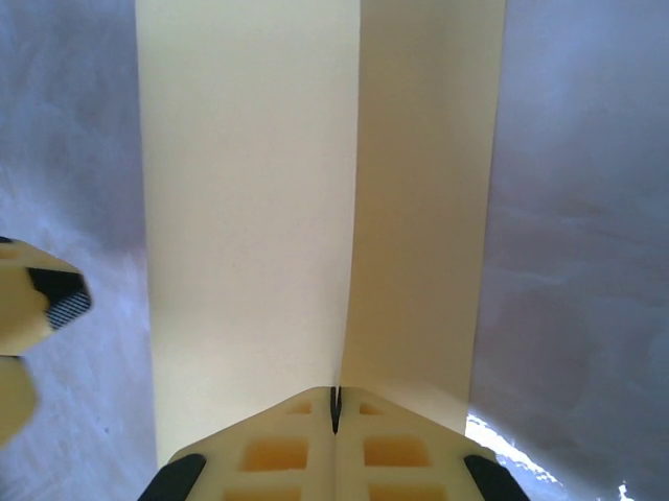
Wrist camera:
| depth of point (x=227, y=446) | 0.07 m |
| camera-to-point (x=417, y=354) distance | 0.11 m |
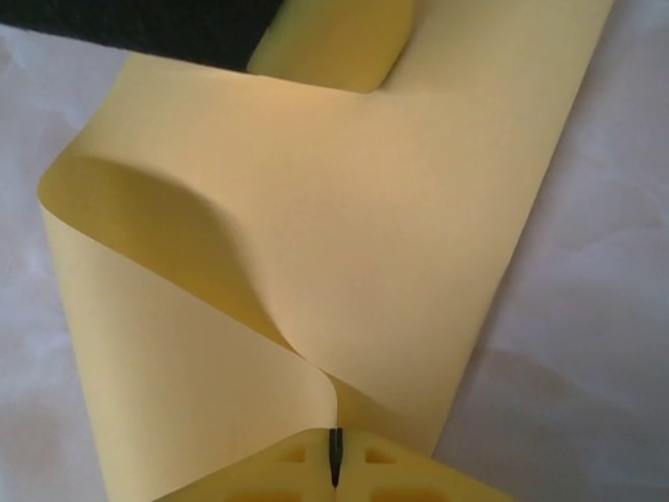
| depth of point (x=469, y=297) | 0.09 m |
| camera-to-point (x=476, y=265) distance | 0.09 m |
